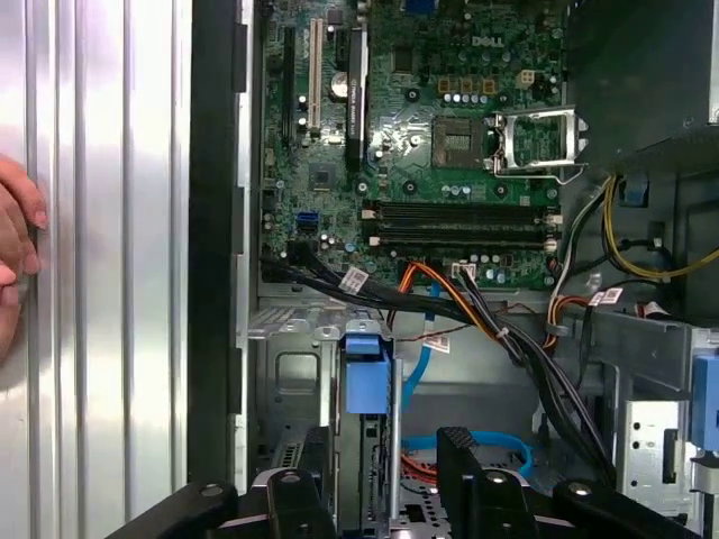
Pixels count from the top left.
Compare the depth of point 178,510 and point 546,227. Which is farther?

Point 546,227.

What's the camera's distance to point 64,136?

37.3 cm.

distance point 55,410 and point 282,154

29.3 cm.

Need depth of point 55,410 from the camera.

37.9 cm.

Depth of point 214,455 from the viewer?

20.8 cm.

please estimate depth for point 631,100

29.2 cm.

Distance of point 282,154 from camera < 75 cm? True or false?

True.

